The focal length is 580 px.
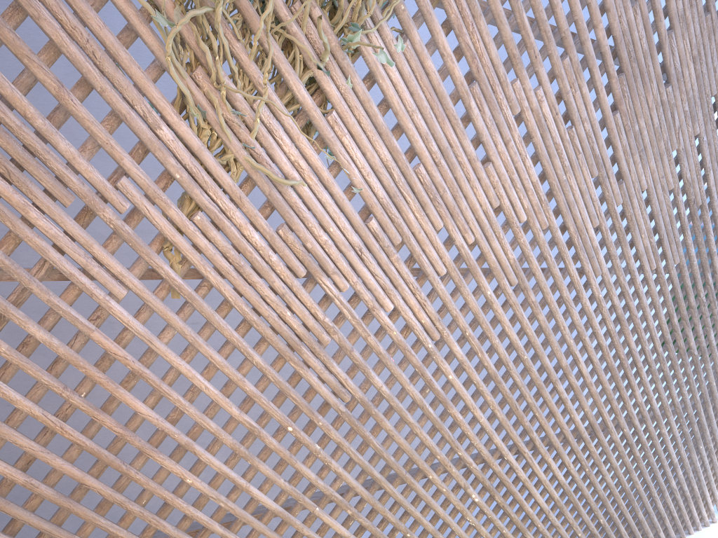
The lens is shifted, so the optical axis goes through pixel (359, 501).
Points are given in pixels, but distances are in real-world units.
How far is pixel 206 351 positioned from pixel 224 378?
5.09 feet

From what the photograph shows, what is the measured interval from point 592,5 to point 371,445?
1.66 meters

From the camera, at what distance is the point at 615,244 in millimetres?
2553

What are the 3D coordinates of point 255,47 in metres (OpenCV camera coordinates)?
(-0.25, -1.08, 1.38)

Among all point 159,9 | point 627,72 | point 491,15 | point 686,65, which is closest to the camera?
point 159,9

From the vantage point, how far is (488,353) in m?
2.32

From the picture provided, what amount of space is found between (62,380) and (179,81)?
176 centimetres

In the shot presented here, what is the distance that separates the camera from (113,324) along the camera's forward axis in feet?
8.98

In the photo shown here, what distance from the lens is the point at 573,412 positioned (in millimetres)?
2683

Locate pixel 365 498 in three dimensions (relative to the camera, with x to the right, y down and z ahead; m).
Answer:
(0.02, -0.01, 2.11)

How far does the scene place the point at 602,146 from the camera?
2205mm

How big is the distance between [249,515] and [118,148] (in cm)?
102

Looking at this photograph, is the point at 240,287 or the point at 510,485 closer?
the point at 240,287

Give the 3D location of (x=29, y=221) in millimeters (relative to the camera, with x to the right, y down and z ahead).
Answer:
(-723, -615, 1267)

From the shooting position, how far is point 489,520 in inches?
106

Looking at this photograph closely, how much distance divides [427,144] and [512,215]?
449mm

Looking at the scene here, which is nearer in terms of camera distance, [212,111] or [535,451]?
[212,111]

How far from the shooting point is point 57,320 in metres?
1.41

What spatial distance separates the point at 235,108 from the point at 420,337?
88 cm

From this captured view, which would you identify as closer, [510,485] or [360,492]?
[360,492]

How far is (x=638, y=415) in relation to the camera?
3.15m

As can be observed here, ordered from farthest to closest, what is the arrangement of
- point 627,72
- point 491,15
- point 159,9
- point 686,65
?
point 686,65 > point 627,72 > point 491,15 > point 159,9

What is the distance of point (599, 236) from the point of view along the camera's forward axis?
400 centimetres
